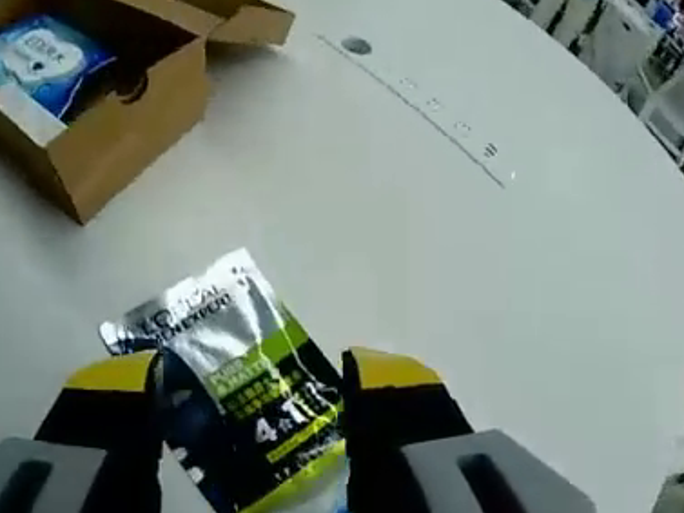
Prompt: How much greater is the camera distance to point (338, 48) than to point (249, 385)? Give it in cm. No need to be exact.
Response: 19

